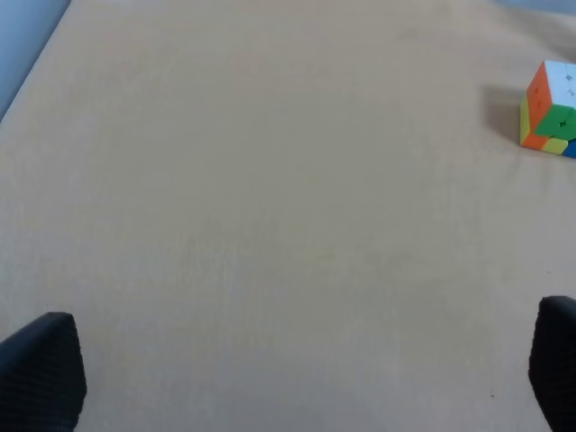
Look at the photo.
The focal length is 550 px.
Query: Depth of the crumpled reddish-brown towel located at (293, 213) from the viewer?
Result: Can't see any crumpled reddish-brown towel.
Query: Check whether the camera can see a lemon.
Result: No.
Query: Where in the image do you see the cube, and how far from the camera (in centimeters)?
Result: (551, 108), 44.6cm
